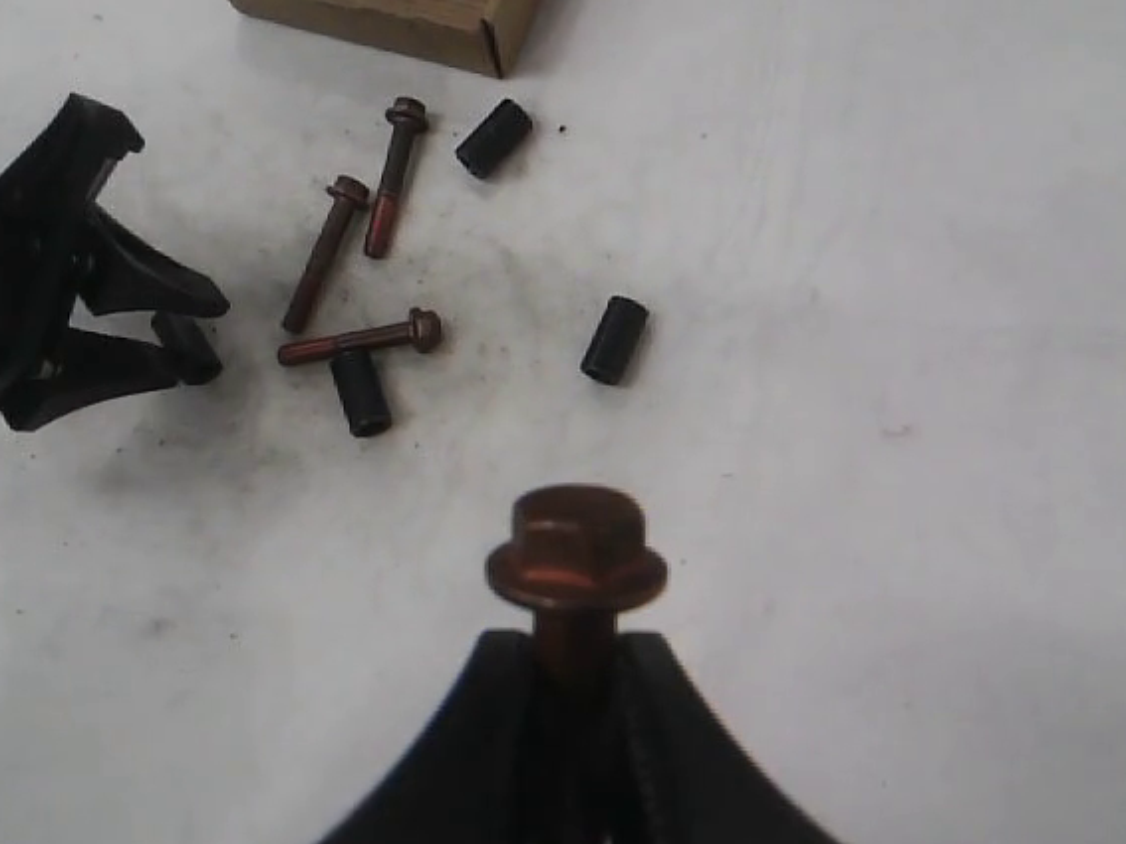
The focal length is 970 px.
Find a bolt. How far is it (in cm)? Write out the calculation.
Pixel: (348, 195)
Endpoints: (284, 324), (354, 180)
Size in pixels = √((354 - 284)² + (324 - 180)²) = 160 px
Physical size ≈ 7.2 cm
Distance from the camera = focal length · physical size / size in pixels = 970 · 7.2 / 160 = 43.6 cm
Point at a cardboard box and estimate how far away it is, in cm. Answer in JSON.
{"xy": [463, 32], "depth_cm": 42.4}
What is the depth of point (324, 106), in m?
0.465
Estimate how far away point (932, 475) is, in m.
0.376
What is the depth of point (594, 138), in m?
0.438
